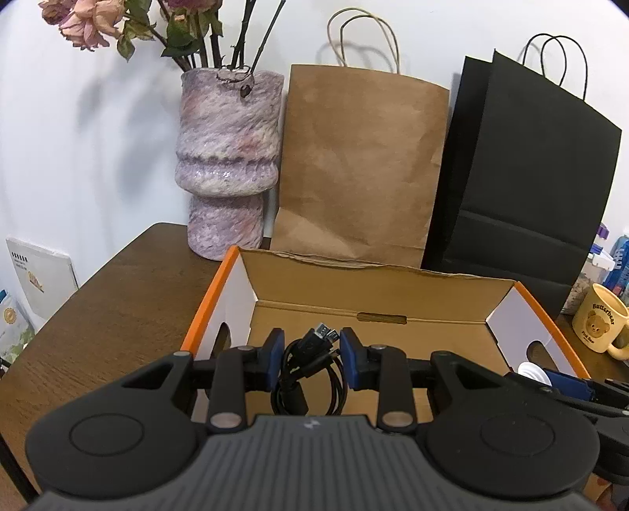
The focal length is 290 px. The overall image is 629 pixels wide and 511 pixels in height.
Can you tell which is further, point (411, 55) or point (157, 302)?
point (411, 55)

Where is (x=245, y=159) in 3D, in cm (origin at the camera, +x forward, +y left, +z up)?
(30.7, 7.6, 11.4)

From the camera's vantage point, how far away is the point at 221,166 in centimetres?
30.4

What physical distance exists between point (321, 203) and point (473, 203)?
0.627 ft

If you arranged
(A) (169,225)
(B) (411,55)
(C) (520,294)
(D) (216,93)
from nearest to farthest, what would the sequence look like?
(D) (216,93), (C) (520,294), (B) (411,55), (A) (169,225)

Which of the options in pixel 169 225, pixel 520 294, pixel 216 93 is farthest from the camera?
pixel 169 225

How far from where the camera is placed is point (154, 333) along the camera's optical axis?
10.03 inches

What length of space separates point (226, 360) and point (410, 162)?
325 mm

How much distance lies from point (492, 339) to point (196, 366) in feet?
1.13

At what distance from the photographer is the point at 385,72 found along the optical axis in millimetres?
294

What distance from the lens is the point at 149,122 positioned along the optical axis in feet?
1.31

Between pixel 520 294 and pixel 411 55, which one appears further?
pixel 411 55

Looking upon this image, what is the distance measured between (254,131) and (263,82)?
58mm

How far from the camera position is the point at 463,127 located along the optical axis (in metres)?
0.31

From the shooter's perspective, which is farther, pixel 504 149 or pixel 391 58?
pixel 391 58

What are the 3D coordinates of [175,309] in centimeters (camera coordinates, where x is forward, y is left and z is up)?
(29.1, 14.8, -5.0)

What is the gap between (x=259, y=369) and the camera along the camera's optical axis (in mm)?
96

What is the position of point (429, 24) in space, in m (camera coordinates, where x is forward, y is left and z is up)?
(0.284, -0.162, 0.333)

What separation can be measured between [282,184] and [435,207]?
21.3 centimetres

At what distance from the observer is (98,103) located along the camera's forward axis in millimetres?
381

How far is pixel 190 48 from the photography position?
0.24m

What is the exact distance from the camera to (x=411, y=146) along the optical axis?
0.33m

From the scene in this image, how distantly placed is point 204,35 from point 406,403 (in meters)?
0.36
